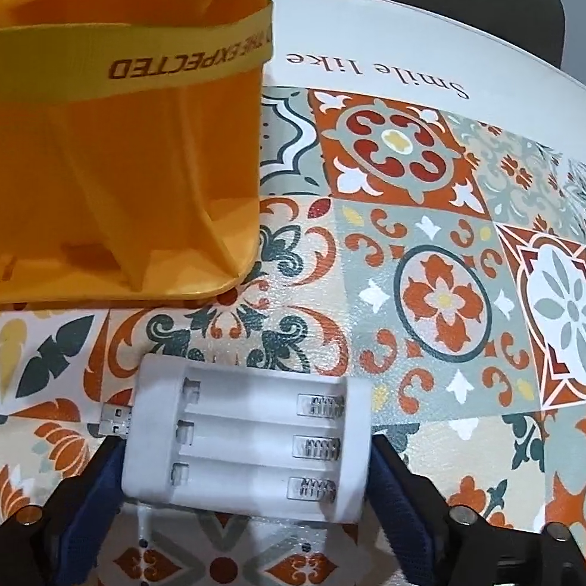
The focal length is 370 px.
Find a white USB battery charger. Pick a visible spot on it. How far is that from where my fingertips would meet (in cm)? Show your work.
Where the fingertips would meet: at (247, 446), depth ≈ 12.9 cm
White USB battery charger: at (253, 441), depth ≈ 11.2 cm
Forward = object depth - fingertip depth = 11.2 - 12.9 = -1.7 cm
Right of the fingertips ≈ 0.2 cm
Down from the fingertips ≈ -0.7 cm
Total distance = √(forward² + right² + down²) = √((-1.7)² + 0.2² + (-0.7)²) = 1.8 cm
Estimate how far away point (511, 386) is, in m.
0.128
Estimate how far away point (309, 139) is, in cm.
17.1
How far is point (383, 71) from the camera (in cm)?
20.3
